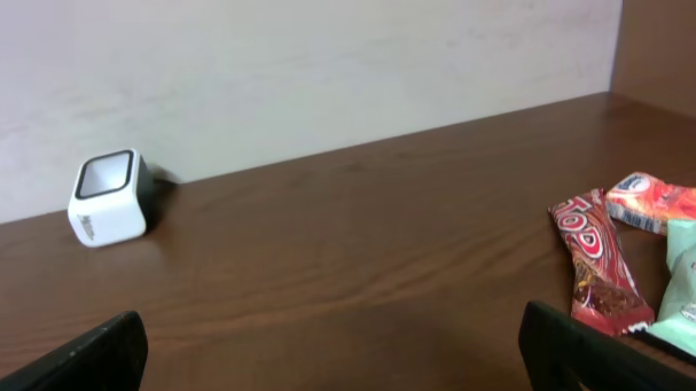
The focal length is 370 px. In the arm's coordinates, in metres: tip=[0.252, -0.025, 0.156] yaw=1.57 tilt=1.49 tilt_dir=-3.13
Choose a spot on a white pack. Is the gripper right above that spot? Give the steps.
White pack: pixel (681, 286)
Spot straight below the gripper: below the image
Error right in the image ~ 0.212 m
Error up in the image ~ 0.122 m
Image right, in the arm's axes = (cos(yaw), sin(yaw)) = (cos(1.57), sin(1.57)) = (0.001, 1.000)
Image up, in the arm's axes = (-sin(yaw), cos(yaw)) = (-1.000, 0.001)
Move = error right * image right + error up * image up = 0.212 * (0.001, 1.000) + 0.122 * (-1.000, 0.001) = (-0.122, 0.212) m
Goal = tip + move = (0.252, -0.025) + (-0.122, 0.212) = (0.130, 0.187) m
Distance to move = sqrt((-0.122)**2 + 0.212**2) = 0.245 m
Lined up (within 0.02 m)? 0.245 >= 0.02, so no
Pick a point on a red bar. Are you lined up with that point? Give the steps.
Red bar: pixel (593, 258)
Spot straight below the gripper: below the image
Error right in the image ~ 0.184 m
Error up in the image ~ 0.166 m
Image right, in the arm's axes = (cos(yaw), sin(yaw)) = (cos(1.57), sin(1.57)) = (0.001, 1.000)
Image up, in the arm's axes = (-sin(yaw), cos(yaw)) = (-1.000, 0.001)
Move = error right * image right + error up * image up = 0.184 * (0.001, 1.000) + 0.166 * (-1.000, 0.001) = (-0.166, 0.184) m
Goal = tip + move = (0.252, -0.025) + (-0.166, 0.184) = (0.086, 0.159) m
Distance to move = sqrt((-0.166)**2 + 0.184**2) = 0.248 m
Lined up (within 0.02 m)? 0.248 >= 0.02, so no
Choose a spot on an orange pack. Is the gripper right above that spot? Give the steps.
Orange pack: pixel (650, 203)
Spot straight below the gripper: below the image
Error right in the image ~ 0.268 m
Error up in the image ~ 0.225 m
Image right, in the arm's axes = (cos(yaw), sin(yaw)) = (cos(1.57), sin(1.57)) = (0.001, 1.000)
Image up, in the arm's axes = (-sin(yaw), cos(yaw)) = (-1.000, 0.001)
Move = error right * image right + error up * image up = 0.268 * (0.001, 1.000) + 0.225 * (-1.000, 0.001) = (-0.225, 0.268) m
Goal = tip + move = (0.252, -0.025) + (-0.225, 0.268) = (0.027, 0.243) m
Distance to move = sqrt((-0.225)**2 + 0.268**2) = 0.350 m
Lined up (within 0.02 m)? 0.350 >= 0.02, so no
